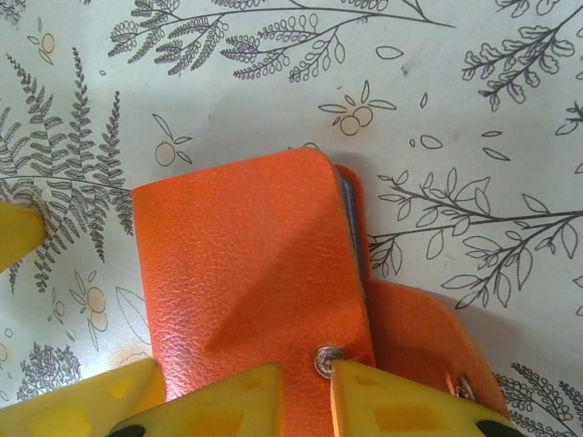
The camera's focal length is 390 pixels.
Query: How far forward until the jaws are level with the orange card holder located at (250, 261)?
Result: Approx. 0.015 metres.
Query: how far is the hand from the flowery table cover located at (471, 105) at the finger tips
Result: Approx. 0.073 metres.
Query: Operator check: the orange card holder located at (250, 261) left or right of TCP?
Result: Left.
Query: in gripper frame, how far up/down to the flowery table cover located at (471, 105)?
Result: Up by 0.061 metres.
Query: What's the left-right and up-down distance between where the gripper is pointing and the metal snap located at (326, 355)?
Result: Right by 0.004 metres, up by 0.006 metres.
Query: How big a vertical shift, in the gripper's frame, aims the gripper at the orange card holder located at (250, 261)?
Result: Up by 0.024 metres.
